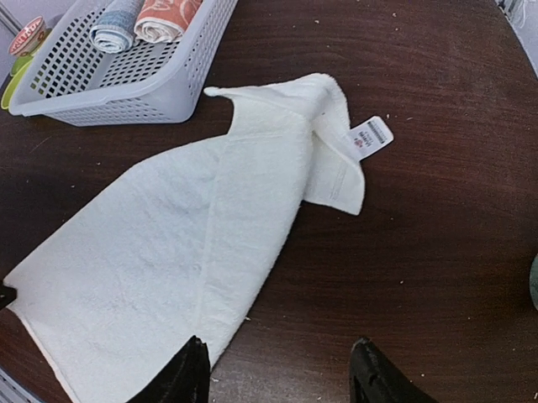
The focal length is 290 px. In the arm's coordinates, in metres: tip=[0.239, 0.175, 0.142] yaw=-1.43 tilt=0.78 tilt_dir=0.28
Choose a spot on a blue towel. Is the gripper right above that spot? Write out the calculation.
Blue towel: at (113, 31)
Spot straight below the gripper: (301, 324)
Gap right in the picture ≈ -0.232 m
Gap up in the picture ≈ 0.352 m
Picture right, in the arm's axes = (cos(yaw), sin(yaw)) = (cos(-1.43), sin(-1.43)) = (0.140, -0.990)
Picture up, in the arm's axes = (-sin(yaw), cos(yaw)) = (0.990, 0.140)
Move = gap right · picture right + gap up · picture up = -0.232 · (0.140, -0.990) + 0.352 · (0.990, 0.140) = (0.316, 0.279) m
Goal = tip + move = (0.239, 0.175) + (0.316, 0.279) = (0.555, 0.454) m
Length of the move = √(0.316² + 0.279²) = 0.422 m
Lined up (within 0.02 m)? 0.422 ≥ 0.02, so no
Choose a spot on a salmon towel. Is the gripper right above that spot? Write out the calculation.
Salmon towel: at (163, 21)
Spot straight below the gripper: (301, 324)
Gap right in the picture ≈ -0.147 m
Gap up in the picture ≈ 0.337 m
Picture right, in the arm's axes = (cos(yaw), sin(yaw)) = (cos(-1.43), sin(-1.43)) = (0.140, -0.990)
Picture up, in the arm's axes = (-sin(yaw), cos(yaw)) = (0.990, 0.140)
Move = gap right · picture right + gap up · picture up = -0.147 · (0.140, -0.990) + 0.337 · (0.990, 0.140) = (0.313, 0.193) m
Goal = tip + move = (0.239, 0.175) + (0.313, 0.193) = (0.552, 0.368) m
Length of the move = √(0.313² + 0.193²) = 0.368 m
Lined up (within 0.02 m)? 0.368 ≥ 0.02, so no
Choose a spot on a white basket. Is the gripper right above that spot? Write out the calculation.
White basket: at (76, 84)
Spot straight below the gripper: (301, 324)
Gap right in the picture ≈ -0.292 m
Gap up in the picture ≈ 0.288 m
Picture right, in the arm's axes = (cos(yaw), sin(yaw)) = (cos(-1.43), sin(-1.43)) = (0.140, -0.990)
Picture up, in the arm's axes = (-sin(yaw), cos(yaw)) = (0.990, 0.140)
Move = gap right · picture right + gap up · picture up = -0.292 · (0.140, -0.990) + 0.288 · (0.990, 0.140) = (0.244, 0.329) m
Goal = tip + move = (0.239, 0.175) + (0.244, 0.329) = (0.483, 0.504) m
Length of the move = √(0.244² + 0.329²) = 0.410 m
Lined up (within 0.02 m)? 0.410 ≥ 0.02, so no
